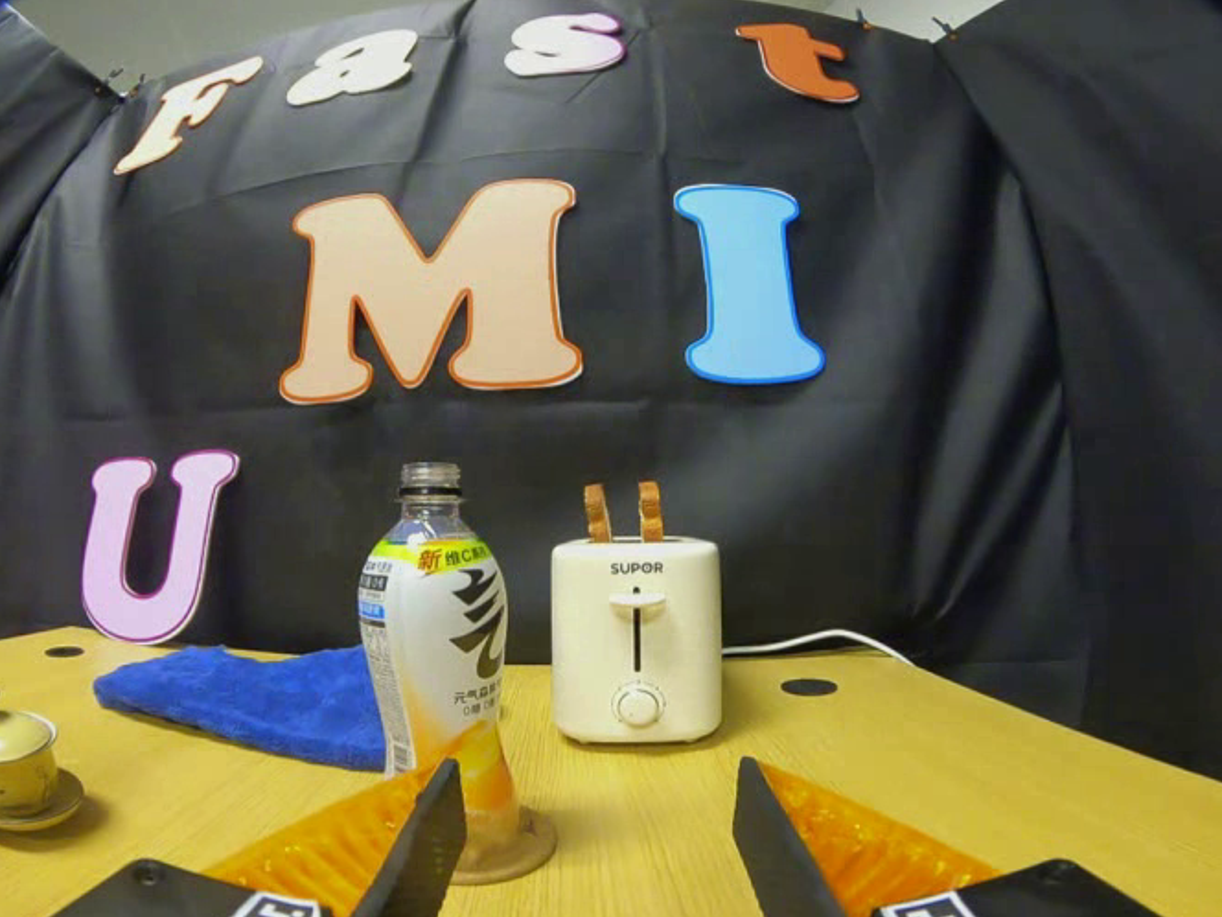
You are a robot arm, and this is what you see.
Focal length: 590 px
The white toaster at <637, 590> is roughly 11.9 cm across.
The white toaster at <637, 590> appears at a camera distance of 39.6 cm.
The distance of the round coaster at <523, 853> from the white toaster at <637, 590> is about 20.8 cm.
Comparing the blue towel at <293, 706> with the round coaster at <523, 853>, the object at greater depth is the blue towel.
